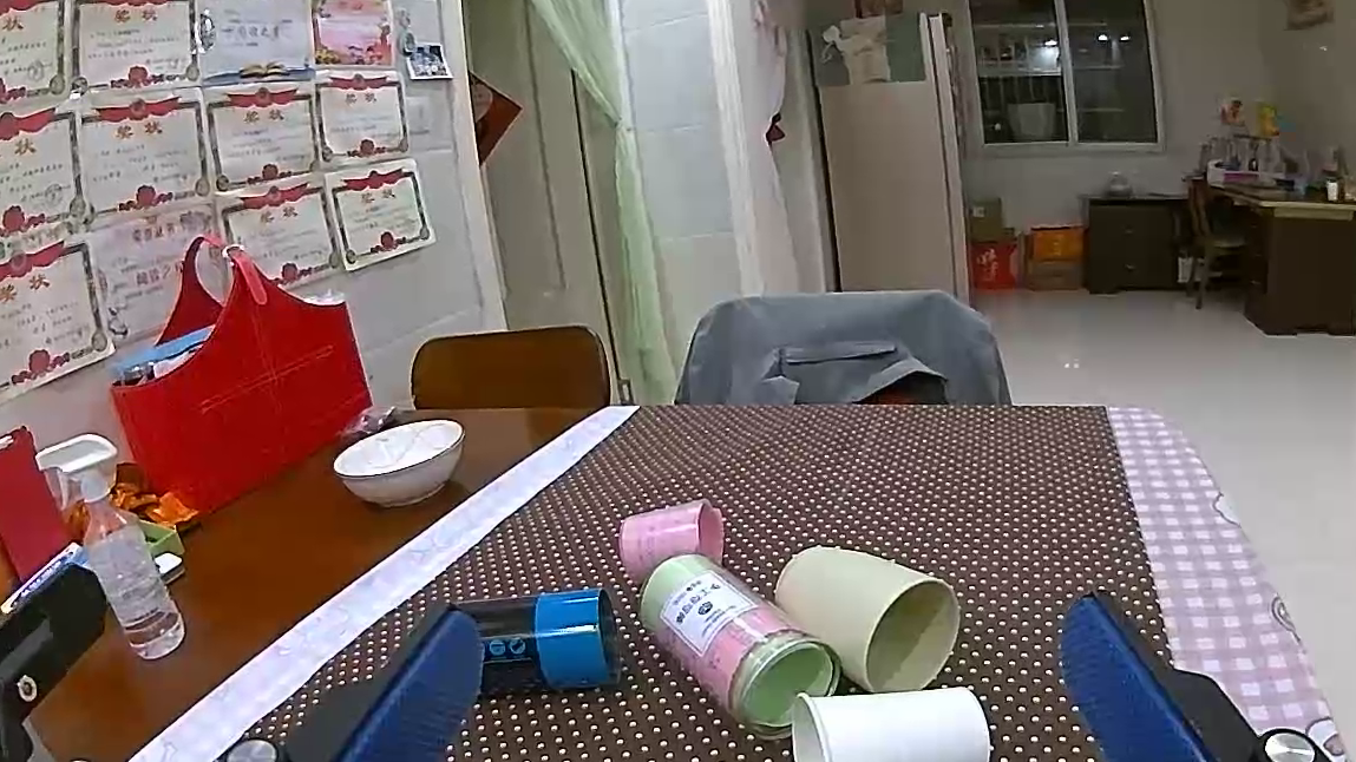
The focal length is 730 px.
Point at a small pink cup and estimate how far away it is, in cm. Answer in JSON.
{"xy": [679, 529], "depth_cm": 54.4}
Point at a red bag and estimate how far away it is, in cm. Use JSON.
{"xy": [279, 380], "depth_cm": 91.9}
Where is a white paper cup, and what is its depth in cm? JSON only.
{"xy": [875, 753], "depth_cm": 30.8}
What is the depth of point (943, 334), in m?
1.084
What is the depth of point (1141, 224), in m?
4.169
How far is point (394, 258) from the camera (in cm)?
142.1
